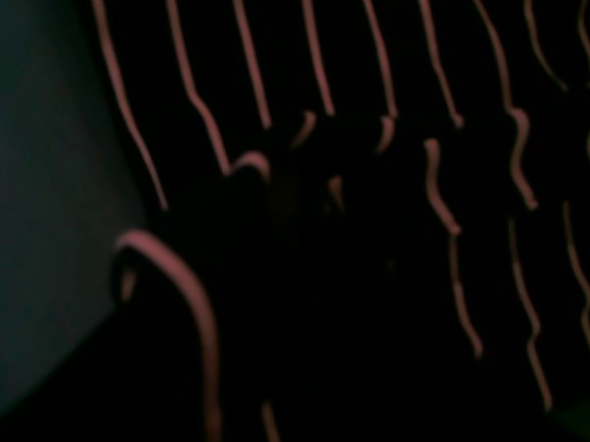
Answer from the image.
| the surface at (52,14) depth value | 15.7 centimetres |
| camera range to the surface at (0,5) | 15.6 centimetres |
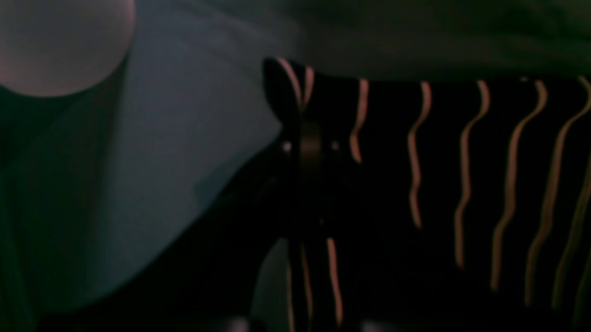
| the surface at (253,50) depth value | 15.3 centimetres |
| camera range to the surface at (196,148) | 15.3 centimetres |
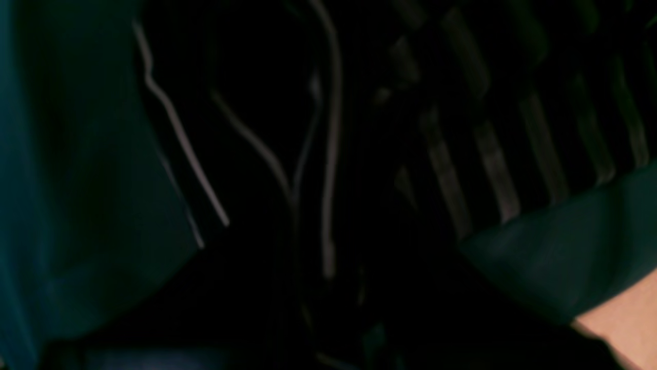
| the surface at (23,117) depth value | 18.8 centimetres |
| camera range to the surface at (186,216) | 18.0 centimetres |
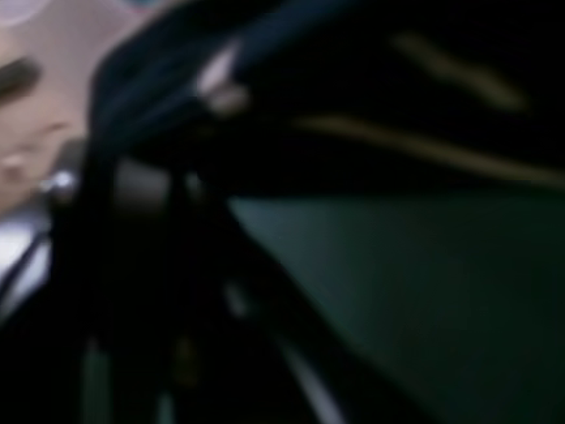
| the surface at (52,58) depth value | 39.6 centimetres |
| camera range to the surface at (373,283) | 32.7 centimetres |
